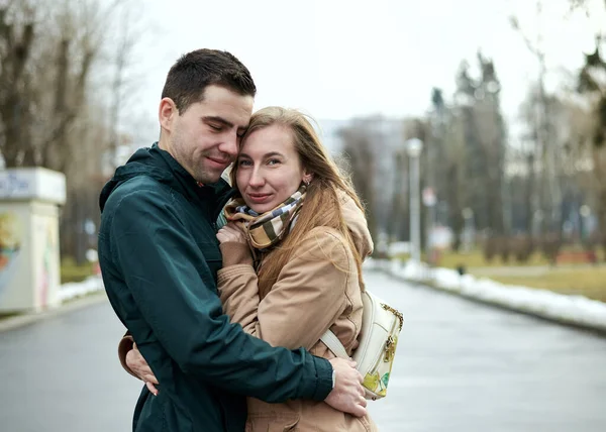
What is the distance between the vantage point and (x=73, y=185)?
59.5 m

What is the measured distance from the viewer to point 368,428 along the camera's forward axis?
2.99 m

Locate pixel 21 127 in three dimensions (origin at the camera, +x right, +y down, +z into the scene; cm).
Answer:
(-948, -298, 3222)

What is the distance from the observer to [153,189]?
2.77 metres

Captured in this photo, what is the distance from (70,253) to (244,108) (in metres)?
64.5

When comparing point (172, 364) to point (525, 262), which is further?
point (525, 262)

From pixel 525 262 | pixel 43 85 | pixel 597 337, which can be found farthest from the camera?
pixel 525 262

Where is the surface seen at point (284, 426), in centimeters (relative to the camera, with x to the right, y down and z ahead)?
(-6, 63, 286)

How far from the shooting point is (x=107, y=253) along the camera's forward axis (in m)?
2.81

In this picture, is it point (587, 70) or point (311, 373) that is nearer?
point (311, 373)

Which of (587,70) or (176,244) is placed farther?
(587,70)

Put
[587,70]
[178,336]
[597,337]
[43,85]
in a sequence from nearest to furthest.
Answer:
[178,336] < [597,337] < [587,70] < [43,85]

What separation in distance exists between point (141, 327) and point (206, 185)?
1.73ft

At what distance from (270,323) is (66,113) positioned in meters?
34.5

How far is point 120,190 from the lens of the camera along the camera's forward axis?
9.07ft

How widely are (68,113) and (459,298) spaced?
16.3 meters

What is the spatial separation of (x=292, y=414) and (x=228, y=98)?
97 centimetres

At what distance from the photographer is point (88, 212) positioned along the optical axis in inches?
2987

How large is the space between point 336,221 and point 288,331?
415mm

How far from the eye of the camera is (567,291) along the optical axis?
27.2m

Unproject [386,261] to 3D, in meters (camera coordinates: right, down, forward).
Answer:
(5.22, 2.88, 59.97)

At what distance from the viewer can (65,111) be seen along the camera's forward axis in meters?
36.3

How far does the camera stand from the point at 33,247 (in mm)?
23547
